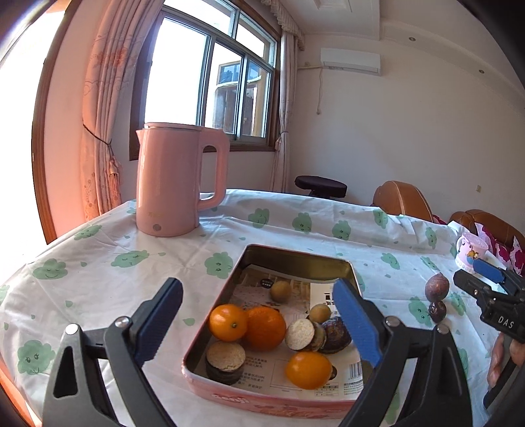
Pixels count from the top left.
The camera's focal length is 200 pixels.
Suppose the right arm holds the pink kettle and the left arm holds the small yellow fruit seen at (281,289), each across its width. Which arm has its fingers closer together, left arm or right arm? left arm
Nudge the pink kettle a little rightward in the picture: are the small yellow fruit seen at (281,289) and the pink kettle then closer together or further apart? closer together
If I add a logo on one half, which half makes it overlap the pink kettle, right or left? left
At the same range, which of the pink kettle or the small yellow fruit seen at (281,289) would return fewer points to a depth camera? the small yellow fruit
